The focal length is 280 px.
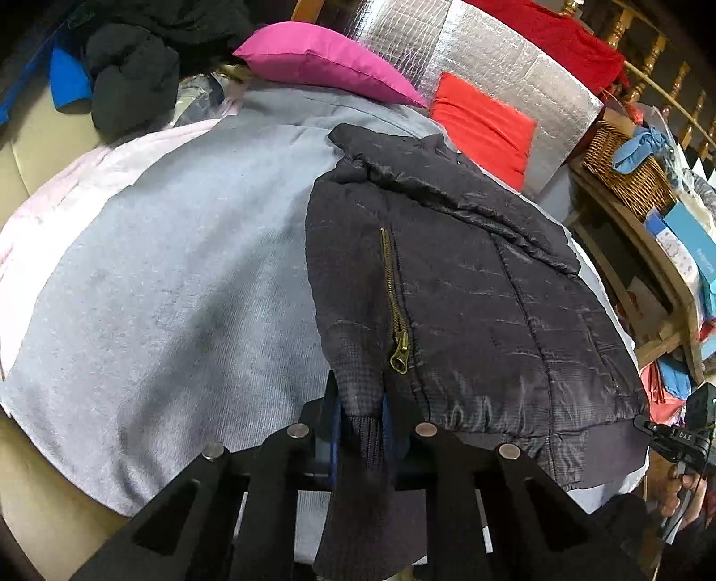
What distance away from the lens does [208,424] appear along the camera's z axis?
0.409ft

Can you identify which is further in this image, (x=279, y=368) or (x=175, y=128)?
(x=175, y=128)

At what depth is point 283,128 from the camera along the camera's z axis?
0.381m

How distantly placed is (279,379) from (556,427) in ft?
0.714

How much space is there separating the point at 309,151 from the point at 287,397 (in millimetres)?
325

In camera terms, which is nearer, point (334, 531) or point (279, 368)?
point (334, 531)

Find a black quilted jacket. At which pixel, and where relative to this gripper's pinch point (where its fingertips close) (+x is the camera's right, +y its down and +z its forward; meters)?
[469,290], offset (0.103, -0.050, 0.106)

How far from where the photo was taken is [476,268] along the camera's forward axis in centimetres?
26.4

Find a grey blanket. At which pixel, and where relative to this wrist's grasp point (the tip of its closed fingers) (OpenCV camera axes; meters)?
[179,290], offset (-0.122, -0.046, 0.034)

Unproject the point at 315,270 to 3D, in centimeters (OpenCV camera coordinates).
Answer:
(-2.7, -2.4, 18.3)

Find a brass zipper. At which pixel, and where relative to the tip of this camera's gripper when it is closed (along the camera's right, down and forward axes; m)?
(395, 309), offset (0.028, -0.033, 0.061)

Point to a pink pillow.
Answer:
(321, 62)

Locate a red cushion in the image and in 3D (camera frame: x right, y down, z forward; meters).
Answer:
(483, 125), at (0.438, -0.620, 0.724)

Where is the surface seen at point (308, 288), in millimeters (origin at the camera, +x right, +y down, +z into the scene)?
(-33, -13, 197)

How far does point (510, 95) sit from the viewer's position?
0.684 metres

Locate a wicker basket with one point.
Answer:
(642, 187)

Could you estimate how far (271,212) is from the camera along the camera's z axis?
0.230m

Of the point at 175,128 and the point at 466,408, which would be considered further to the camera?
the point at 175,128

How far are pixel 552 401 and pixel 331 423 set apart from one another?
0.669 ft

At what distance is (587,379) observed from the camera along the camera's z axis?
0.678 ft

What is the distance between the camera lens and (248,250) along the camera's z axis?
20.0 centimetres

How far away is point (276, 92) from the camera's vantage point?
40.0 centimetres

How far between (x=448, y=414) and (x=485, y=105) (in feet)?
3.414
